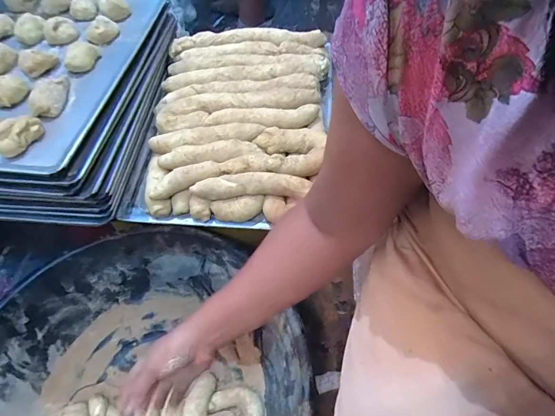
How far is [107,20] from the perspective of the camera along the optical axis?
574mm

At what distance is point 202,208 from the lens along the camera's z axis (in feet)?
1.612

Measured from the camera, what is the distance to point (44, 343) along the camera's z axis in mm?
647

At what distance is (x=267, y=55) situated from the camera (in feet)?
2.114

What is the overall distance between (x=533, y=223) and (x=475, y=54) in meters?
0.097

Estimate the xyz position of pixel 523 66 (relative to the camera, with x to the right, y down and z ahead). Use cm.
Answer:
(11.2, -6.4, 15.5)

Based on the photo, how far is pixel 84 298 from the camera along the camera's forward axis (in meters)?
0.694

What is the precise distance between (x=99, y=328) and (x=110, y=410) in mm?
171

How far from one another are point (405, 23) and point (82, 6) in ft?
2.138

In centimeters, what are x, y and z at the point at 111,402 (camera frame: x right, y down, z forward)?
(-31.5, 37.0, 64.5)

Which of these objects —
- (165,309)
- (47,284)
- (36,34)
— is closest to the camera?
(36,34)

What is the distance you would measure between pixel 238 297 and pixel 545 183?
0.327 m

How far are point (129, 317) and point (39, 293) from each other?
17.8 centimetres

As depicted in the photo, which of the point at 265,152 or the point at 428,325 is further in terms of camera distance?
the point at 265,152

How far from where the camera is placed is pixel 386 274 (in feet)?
1.187

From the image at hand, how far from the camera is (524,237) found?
19.3cm

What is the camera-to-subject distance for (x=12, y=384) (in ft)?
1.964

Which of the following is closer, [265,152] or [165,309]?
[265,152]

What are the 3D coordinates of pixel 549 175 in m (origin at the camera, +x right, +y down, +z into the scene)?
(0.136, -0.016, 0.170)

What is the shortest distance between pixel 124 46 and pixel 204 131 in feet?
0.671

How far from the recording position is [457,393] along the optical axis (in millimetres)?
252

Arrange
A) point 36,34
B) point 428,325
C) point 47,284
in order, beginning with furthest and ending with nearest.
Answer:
point 47,284 → point 36,34 → point 428,325

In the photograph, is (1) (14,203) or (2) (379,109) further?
(1) (14,203)
